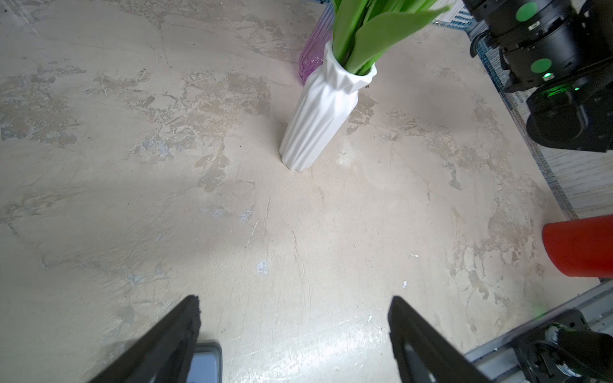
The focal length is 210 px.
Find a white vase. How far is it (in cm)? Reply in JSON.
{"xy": [329, 96], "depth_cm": 21.1}
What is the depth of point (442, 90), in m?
0.541
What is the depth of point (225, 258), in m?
0.278
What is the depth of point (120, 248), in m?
0.251
